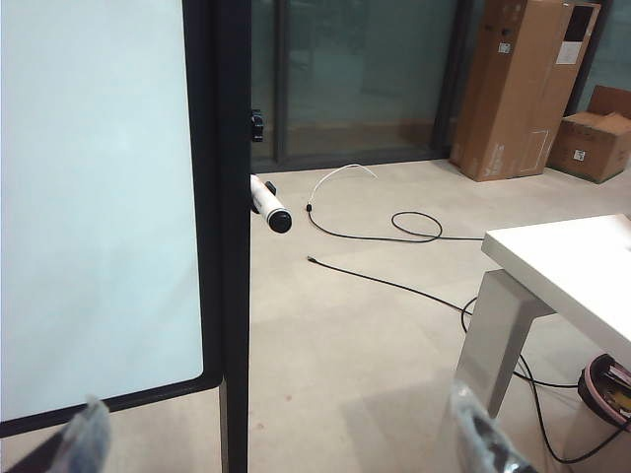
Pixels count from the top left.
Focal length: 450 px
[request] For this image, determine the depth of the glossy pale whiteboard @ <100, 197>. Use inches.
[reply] 11in.
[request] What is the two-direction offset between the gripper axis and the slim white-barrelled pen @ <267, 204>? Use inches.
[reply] 1in to the left, 2in down.
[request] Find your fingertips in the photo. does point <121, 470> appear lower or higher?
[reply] Lower.
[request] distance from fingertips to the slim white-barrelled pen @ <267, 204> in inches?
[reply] 8in.
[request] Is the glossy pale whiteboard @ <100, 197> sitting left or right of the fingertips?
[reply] Left.
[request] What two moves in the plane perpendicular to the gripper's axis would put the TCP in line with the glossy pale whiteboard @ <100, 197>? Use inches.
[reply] 5in to the left, 2in down.
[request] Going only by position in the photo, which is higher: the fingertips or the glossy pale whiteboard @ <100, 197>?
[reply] The glossy pale whiteboard @ <100, 197>.
